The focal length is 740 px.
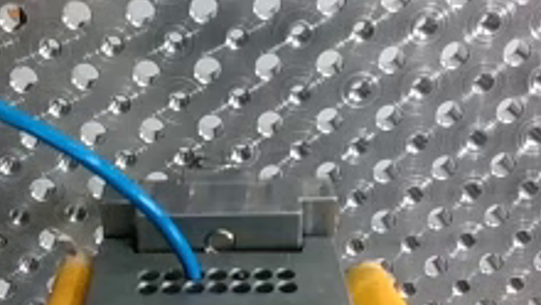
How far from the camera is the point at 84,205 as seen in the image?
0.26m

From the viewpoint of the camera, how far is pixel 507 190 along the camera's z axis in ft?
0.90

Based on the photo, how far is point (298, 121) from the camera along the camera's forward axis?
10.05 inches

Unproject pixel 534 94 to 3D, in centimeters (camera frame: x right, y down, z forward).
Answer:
(8.9, -1.9, 26.0)

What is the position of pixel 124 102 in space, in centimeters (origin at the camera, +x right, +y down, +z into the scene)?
(-5.0, -1.7, 24.8)

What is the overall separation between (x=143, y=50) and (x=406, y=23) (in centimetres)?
8.6

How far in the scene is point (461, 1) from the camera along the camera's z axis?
0.800 ft

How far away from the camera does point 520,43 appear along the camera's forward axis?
0.25m

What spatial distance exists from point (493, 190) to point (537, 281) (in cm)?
4.6

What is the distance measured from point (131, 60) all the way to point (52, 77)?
2.7cm

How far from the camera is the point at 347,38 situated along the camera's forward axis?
0.805 feet

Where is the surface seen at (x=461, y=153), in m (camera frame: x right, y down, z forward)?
(0.067, 0.001, 0.266)

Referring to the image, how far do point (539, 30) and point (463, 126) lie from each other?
39mm

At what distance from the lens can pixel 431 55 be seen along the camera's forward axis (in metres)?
0.25

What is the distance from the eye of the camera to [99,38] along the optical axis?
0.24 meters

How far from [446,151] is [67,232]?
0.455 ft

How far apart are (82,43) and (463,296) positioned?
17.2 cm

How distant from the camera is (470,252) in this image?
28.3 centimetres
